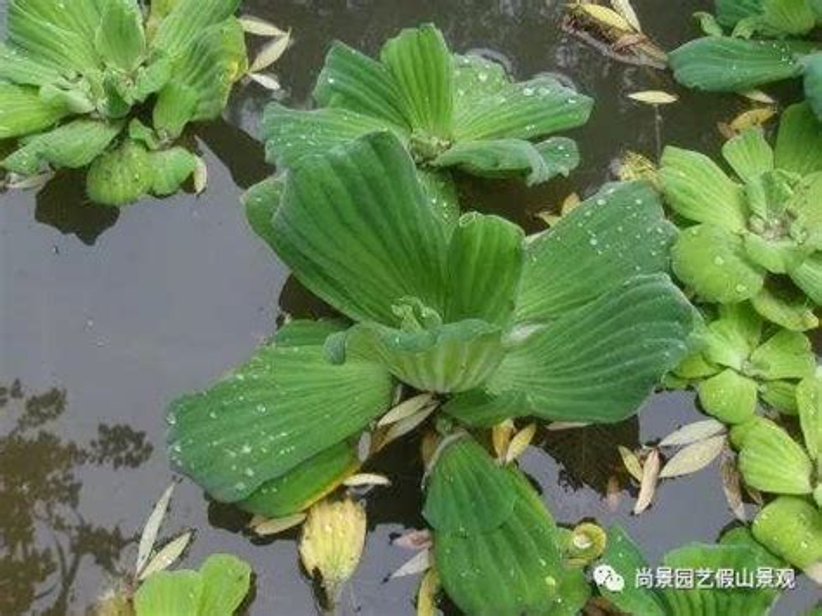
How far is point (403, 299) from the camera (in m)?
0.338
